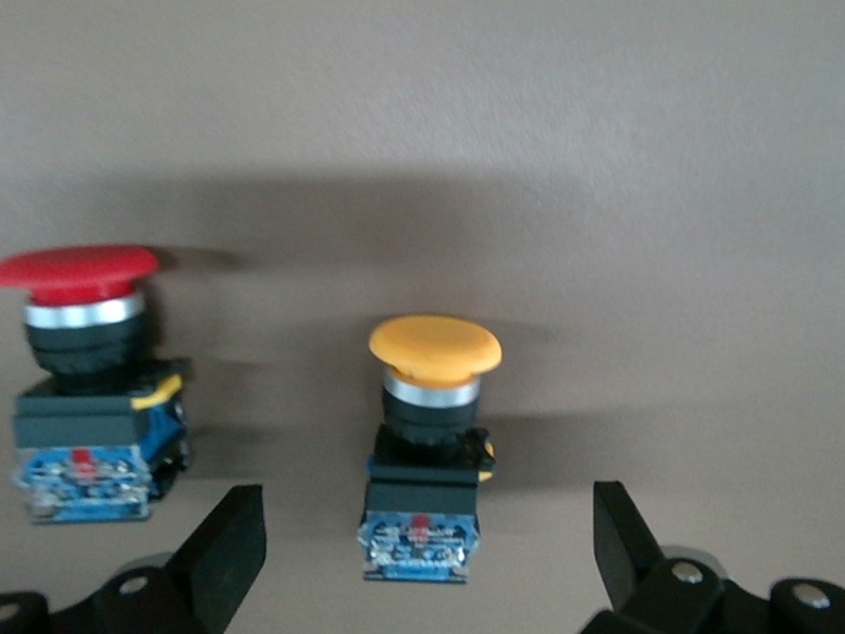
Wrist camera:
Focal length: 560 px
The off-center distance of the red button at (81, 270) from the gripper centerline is 9.5 centimeters left.
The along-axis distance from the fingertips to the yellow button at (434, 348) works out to 0.6 centimeters.
